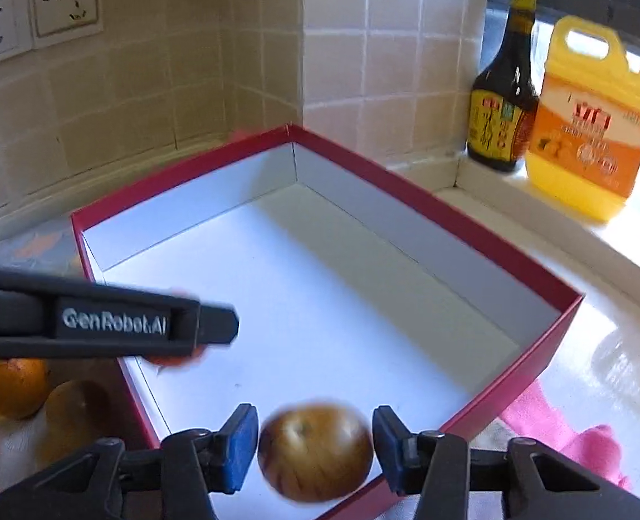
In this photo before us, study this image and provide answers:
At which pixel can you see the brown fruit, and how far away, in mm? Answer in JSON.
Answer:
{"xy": [315, 453], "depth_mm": 112}

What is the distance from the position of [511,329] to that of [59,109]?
511 millimetres

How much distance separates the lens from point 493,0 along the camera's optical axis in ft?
1.420

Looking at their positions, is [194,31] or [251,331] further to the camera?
[194,31]

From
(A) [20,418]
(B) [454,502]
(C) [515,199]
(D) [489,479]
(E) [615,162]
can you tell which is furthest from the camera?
(C) [515,199]

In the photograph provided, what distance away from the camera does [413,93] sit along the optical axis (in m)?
0.448

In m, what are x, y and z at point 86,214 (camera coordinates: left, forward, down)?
(0.192, 0.305, -0.043)

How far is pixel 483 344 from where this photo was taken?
10.15 inches

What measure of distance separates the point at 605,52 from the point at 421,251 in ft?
1.116

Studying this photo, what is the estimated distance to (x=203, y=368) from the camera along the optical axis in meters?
0.255

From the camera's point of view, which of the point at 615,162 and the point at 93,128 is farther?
the point at 93,128

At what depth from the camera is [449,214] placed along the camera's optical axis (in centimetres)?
26.7

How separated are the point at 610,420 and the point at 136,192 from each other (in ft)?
1.419

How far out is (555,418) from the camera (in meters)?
0.218

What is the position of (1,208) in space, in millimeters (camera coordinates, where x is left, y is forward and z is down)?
(392, 405, -79)

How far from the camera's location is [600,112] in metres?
0.363

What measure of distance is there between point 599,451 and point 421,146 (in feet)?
1.328

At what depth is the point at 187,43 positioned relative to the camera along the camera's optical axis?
1.496 ft
